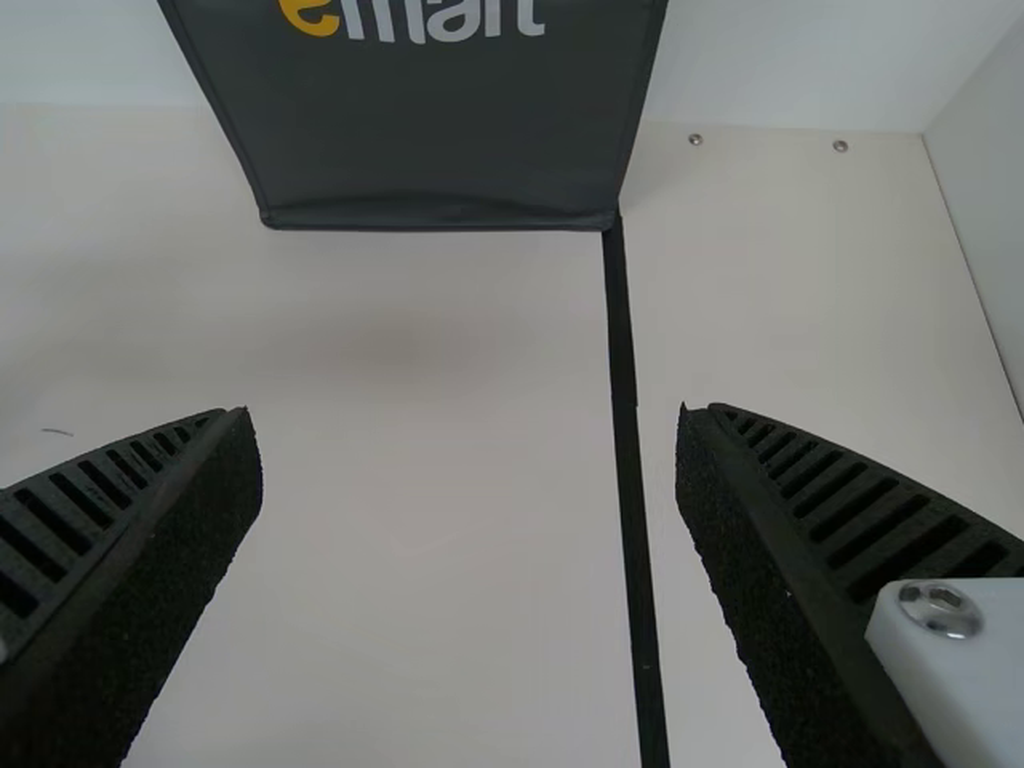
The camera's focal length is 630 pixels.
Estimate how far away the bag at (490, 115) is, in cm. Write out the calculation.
Physical size ≈ 28.9 cm
Opposite edges: (218, 115), (639, 115)
Apparent size = 639 − 218 = 421 px
Depth = focal length × physical size ÷ apparent size = 630 × 28.9 ÷ 421 = 43.2 cm
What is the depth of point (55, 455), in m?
0.438
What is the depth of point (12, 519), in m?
0.077
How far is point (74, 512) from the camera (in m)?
0.080
